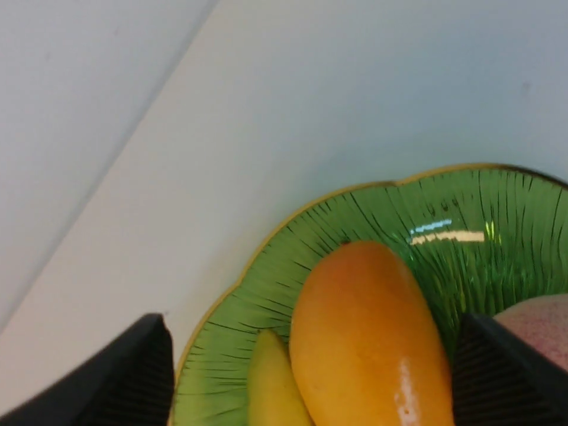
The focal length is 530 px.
does the camera sit more than 9.1 cm from the mango at x=365, y=338
Reply YES or NO.
YES

From this vantage point, how far off is the spot at x=115, y=141? Measure in cm. A rough figure will do. Just the number.
34

Does the camera see the spot at x=468, y=357 from a shorter distance than the spot at x=300, y=78? Reply YES or NO.
YES

Find the distance between the spot at x=335, y=121 and the camera. Measure in cm. A rough figure will do. Just the number.
31

Estimate the camera's range to the spot at x=484, y=259. Measure in cm. A rough figure will do. Just the number.
25

Next, the distance between the mango at x=365, y=338 and the spot at x=115, y=141. Measure in cm. A rough figure will do. Just the number.
21

i need the depth for the spot at x=284, y=86
Measure in cm. A rough figure will do. Just the number.
32

